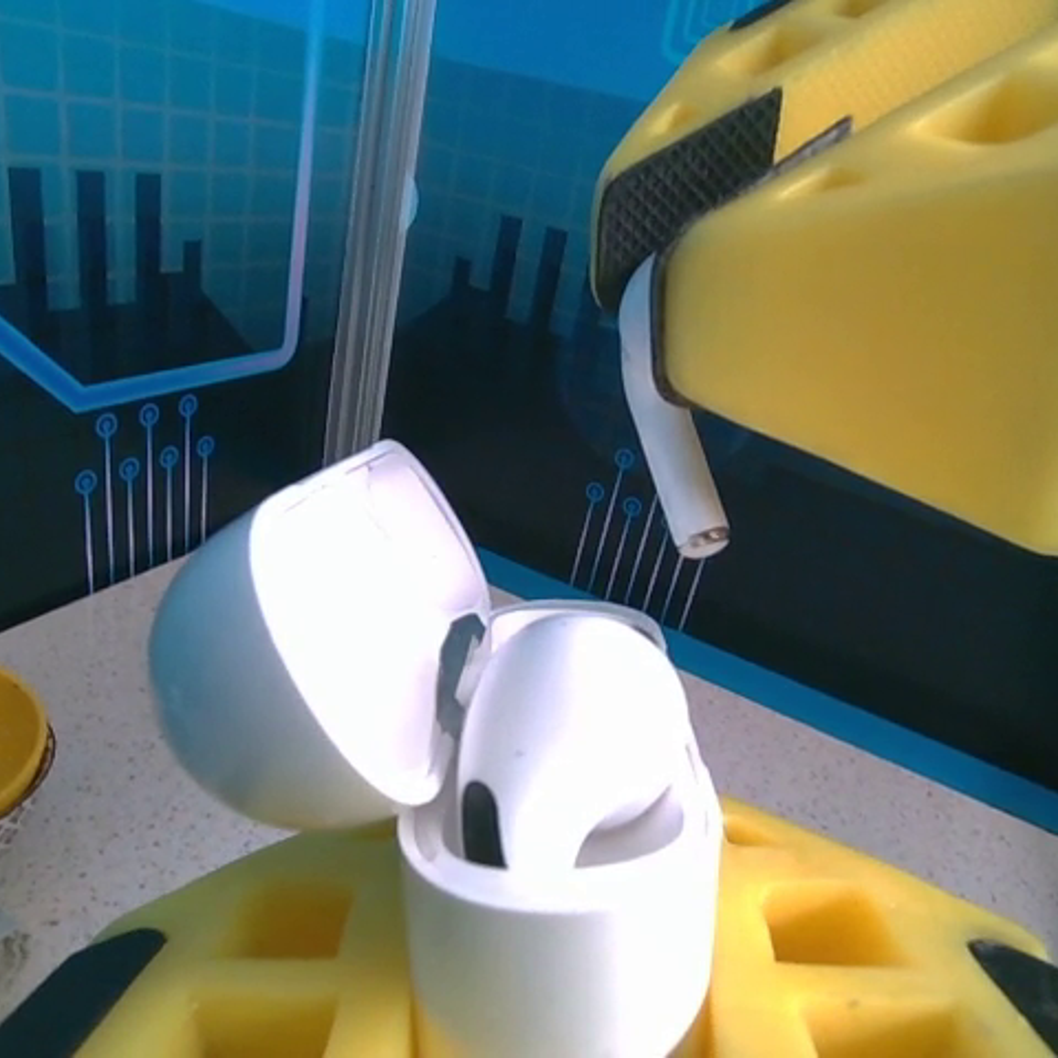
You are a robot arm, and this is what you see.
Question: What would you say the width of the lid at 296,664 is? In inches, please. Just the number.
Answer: 0.8

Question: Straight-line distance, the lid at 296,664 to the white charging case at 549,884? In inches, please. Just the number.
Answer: 0.7

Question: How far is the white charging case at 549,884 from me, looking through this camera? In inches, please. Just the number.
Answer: 1.9

